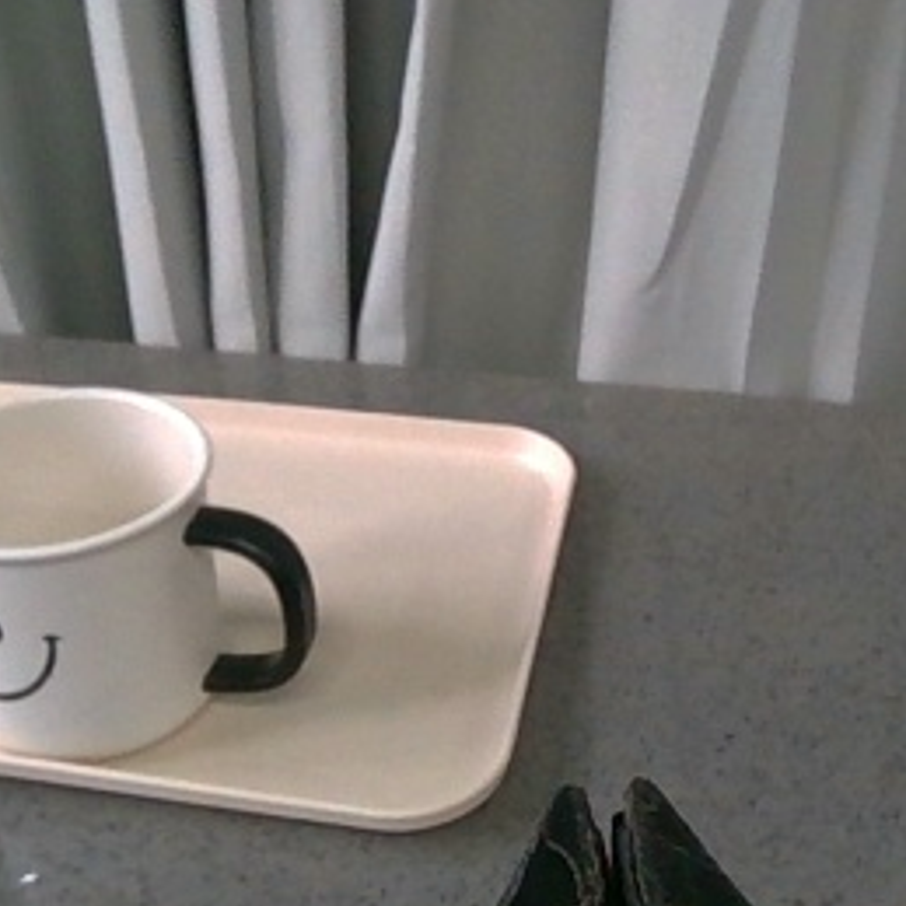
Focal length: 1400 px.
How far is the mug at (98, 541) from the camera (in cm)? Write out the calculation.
True size ~ 12.0 cm
Opposite edges: (47, 392), (165, 733)
Size in pixels = sqrt((165 - 47)**2 + (733 - 392)**2) = 361 px
Distance from the camera = focal length * true size / size in pixels = 1400 * 12.0 / 361 = 46.5 cm
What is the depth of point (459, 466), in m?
0.590
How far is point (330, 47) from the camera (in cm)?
58.4
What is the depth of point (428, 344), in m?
0.666
